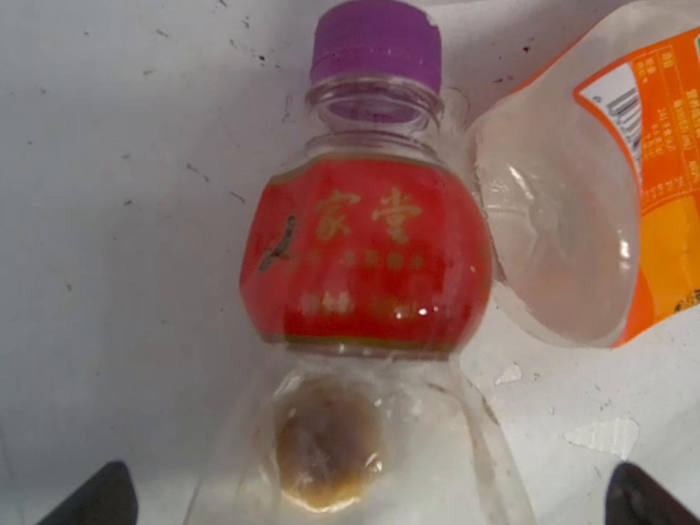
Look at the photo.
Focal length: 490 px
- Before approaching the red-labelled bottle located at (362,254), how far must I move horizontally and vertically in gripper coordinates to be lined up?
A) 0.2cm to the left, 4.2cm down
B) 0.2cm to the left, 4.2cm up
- B)
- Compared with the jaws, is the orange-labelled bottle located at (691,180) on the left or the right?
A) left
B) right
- B)
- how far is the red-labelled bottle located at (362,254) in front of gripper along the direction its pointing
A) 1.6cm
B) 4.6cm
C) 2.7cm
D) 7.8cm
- A)
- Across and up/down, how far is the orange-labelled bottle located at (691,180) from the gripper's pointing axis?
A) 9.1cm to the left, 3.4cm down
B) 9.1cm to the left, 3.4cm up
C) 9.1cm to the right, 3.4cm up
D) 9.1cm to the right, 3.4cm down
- C)
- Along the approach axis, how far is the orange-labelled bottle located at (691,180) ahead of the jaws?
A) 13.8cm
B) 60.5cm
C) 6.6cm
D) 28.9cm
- C)
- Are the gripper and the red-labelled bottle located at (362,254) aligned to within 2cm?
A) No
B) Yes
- A)
